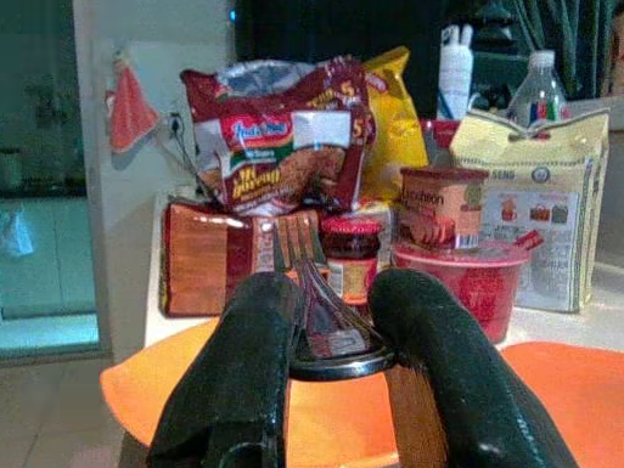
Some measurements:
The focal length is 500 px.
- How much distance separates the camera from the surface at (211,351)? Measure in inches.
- The camera is 3 inches from the surface at (211,351).
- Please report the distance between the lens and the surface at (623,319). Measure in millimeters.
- The camera is 535 millimeters from the surface at (623,319).
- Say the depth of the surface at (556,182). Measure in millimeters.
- Close to 517 millimeters.
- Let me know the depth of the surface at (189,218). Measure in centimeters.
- Roughly 50 centimeters.
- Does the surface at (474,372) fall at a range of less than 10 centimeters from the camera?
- Yes
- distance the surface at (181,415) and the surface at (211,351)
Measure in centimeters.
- Around 1 centimeter.
